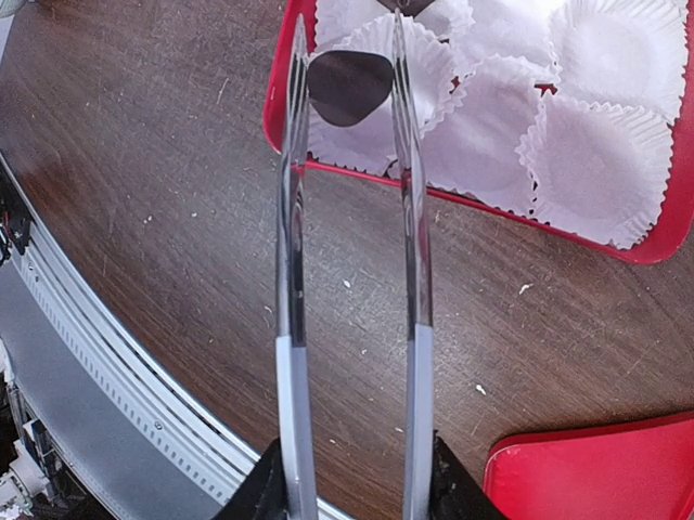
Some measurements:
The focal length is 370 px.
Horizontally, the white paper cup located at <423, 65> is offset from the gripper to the right.
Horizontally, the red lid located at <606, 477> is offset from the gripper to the right.
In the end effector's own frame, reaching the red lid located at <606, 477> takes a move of 18.1 cm right, 13.3 cm down and 4.6 cm forward.
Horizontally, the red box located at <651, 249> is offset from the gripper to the right.
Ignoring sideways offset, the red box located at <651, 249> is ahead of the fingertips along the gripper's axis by 4.7 cm.
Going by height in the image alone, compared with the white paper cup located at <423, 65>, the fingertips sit lower.
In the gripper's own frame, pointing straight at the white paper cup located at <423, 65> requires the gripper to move up.
